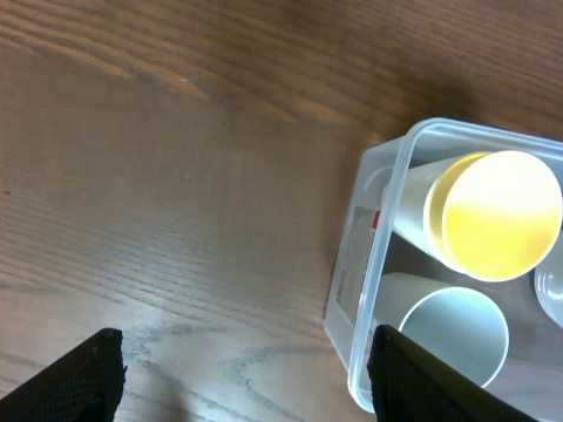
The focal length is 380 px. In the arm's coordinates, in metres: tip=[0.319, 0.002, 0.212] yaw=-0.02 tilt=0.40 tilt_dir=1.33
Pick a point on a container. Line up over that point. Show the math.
Container: pixel (553, 381)
Spot straight below the gripper: (213, 233)
Offset right in the picture ≈ 0.319 m
Offset up in the picture ≈ -0.140 m
Picture right, in the arm's axes = (cos(yaw), sin(yaw)) = (cos(-0.02), sin(-0.02)) = (1.000, -0.020)
Picture up, in the arm's axes = (-sin(yaw), cos(yaw)) = (0.020, 1.000)
Move = offset right * picture right + offset up * picture up = 0.319 * (1.000, -0.020) + (-0.140) * (0.020, 1.000) = (0.316, -0.146) m
Goal = tip + move = (0.319, 0.002) + (0.316, -0.146) = (0.635, -0.144) m
Distance to move = sqrt(0.316^2 + (-0.146)^2) = 0.348 m
Lined up before moving (within 0.02 m)? 0.348 >= 0.02, so no
